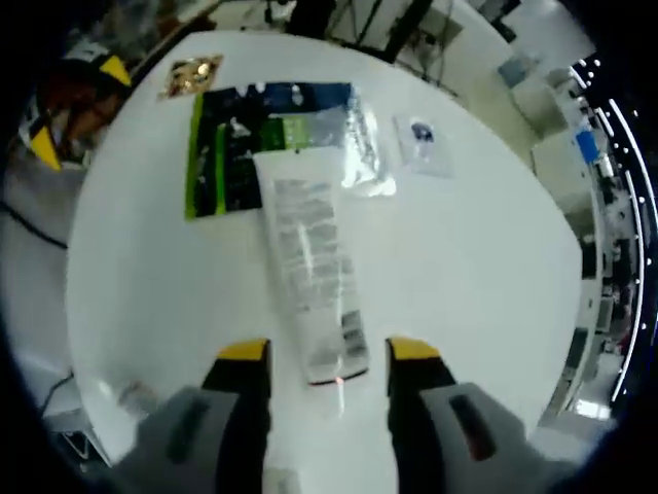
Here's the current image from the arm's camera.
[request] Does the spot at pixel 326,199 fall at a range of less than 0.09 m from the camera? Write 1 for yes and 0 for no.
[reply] 0
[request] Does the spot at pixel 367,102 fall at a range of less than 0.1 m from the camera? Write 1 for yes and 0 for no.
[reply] 0
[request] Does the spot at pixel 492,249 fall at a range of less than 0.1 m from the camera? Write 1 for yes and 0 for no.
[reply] 0
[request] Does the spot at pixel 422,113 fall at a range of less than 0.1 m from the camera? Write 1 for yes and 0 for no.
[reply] 0
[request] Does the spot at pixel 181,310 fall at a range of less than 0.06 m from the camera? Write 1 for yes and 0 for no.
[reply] 0
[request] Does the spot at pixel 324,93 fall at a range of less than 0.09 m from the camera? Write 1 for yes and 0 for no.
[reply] 0
